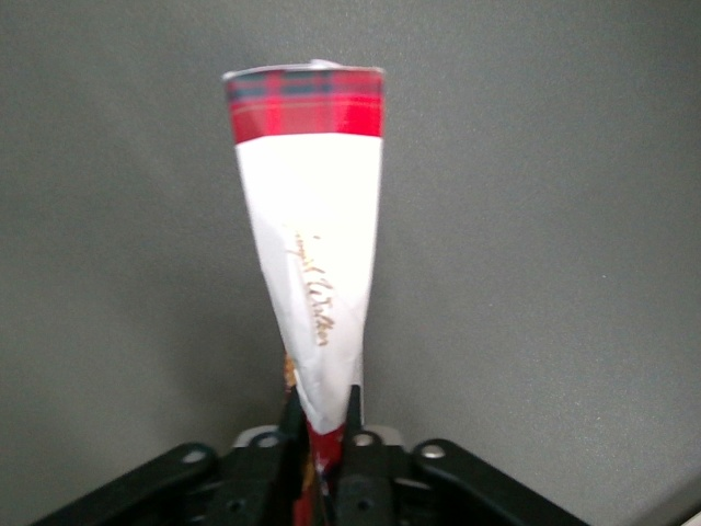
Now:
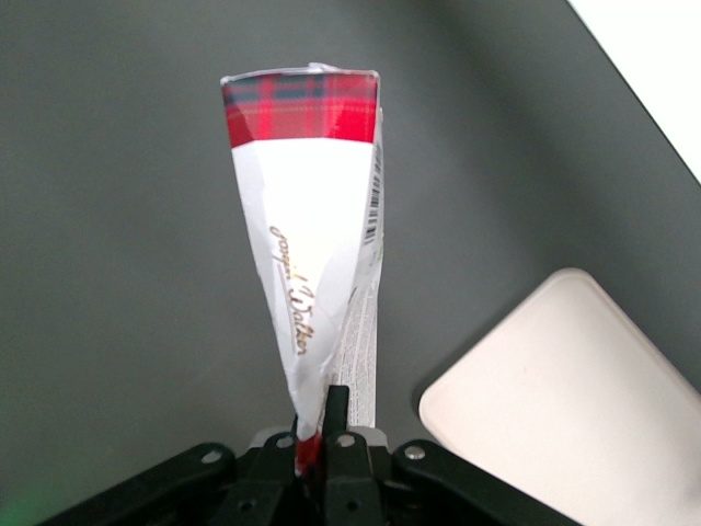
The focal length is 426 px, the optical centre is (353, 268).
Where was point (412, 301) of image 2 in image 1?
[543, 418]
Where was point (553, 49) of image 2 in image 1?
out of view
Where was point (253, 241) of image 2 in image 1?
moved
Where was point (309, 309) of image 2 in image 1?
moved
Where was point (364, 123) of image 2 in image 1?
moved
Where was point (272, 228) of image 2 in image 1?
moved
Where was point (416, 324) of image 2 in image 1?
[547, 469]
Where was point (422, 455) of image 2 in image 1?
on the gripper
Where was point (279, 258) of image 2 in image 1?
moved
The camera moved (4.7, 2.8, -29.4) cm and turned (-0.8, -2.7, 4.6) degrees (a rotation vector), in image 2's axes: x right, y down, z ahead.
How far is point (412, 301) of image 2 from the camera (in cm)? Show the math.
Match in image 1: (543, 418)
Lens distortion: small
With the camera's turn undone = (543, 418) rotated by (0.8, 2.7, -4.6) degrees = (578, 398)
Shift in x = 578 - 412 = 166 px
Pixels from centre = 578 - 353 = 225 px
Depth = (focal length * move right - pixels from centre * move ahead) / shift = (426 * 4.7 - 225 * (-29.4)) / 166 = (2002.2 - (-6615)) / 166 = 8617.2 / 166 = 51.9 cm
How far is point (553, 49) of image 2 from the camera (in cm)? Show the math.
Match in image 1: out of view, so can't triangulate
Depth ~ 47.7 cm
